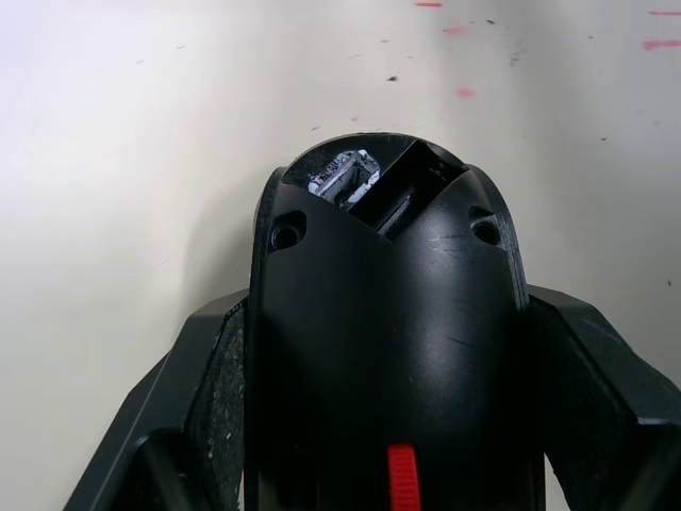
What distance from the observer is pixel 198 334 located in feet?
0.23

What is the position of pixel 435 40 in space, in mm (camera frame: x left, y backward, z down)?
(-42, -190, -98)

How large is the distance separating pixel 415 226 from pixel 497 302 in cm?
2.3

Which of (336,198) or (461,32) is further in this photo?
(461,32)

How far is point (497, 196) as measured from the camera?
0.10m

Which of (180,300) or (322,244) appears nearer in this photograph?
(322,244)

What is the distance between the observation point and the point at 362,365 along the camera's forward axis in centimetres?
7.6

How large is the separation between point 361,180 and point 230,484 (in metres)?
0.07

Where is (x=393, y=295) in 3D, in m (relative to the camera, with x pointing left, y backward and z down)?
(-0.010, -0.081, 0.008)

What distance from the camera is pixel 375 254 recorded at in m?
0.09

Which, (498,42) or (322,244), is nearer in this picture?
(322,244)

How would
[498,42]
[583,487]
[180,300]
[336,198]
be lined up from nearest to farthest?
[583,487] < [336,198] < [180,300] < [498,42]

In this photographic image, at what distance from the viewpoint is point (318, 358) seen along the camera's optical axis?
7.7 centimetres

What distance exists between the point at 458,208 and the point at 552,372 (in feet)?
0.12

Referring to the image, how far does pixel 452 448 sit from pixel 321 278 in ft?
0.13

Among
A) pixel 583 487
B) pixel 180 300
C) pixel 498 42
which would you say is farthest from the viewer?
pixel 498 42

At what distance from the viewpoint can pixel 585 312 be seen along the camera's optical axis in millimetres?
74

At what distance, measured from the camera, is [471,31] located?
0.19m

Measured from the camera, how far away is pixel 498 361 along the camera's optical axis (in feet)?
0.26

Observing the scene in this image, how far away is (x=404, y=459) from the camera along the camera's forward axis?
0.227ft

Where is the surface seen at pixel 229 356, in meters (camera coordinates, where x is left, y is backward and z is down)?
(0.020, -0.073, 0.018)
